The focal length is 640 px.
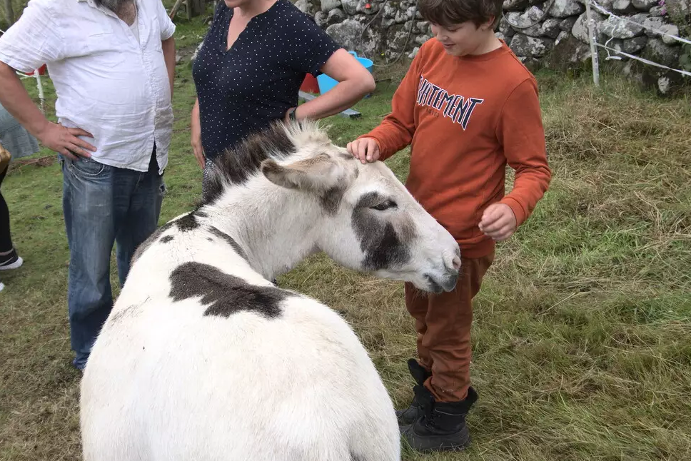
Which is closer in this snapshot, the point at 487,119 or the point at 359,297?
the point at 487,119

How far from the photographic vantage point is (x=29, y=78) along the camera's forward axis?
30.1 feet

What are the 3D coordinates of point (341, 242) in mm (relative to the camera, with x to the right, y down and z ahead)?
(-19, 40, 2368)

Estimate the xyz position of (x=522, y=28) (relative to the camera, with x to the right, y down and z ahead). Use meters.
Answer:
(2.16, -2.50, 7.83)

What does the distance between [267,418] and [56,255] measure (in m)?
4.21

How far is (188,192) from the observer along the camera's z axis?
18.9 feet

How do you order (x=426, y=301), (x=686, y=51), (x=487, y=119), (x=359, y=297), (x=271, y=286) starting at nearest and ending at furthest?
(x=271, y=286)
(x=487, y=119)
(x=426, y=301)
(x=359, y=297)
(x=686, y=51)

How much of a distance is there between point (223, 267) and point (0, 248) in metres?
3.52

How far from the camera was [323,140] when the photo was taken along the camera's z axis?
8.02 ft

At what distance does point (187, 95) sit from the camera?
8.70 metres

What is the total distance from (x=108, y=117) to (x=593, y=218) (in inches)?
136

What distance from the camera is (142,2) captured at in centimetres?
290

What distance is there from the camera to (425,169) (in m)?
2.53

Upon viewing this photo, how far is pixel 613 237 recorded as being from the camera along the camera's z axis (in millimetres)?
4498

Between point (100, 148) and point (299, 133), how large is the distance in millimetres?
1053

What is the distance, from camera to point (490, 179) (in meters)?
2.44

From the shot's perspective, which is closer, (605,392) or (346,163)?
(346,163)

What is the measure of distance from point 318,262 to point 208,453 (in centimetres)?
338

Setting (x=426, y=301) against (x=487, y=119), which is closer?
(x=487, y=119)

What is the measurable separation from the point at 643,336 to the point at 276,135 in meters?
2.39

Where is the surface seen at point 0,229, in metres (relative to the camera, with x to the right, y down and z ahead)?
(-2.59, -0.01, 4.60)

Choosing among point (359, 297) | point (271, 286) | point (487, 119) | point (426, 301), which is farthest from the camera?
point (359, 297)

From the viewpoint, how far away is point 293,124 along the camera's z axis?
2.44 m
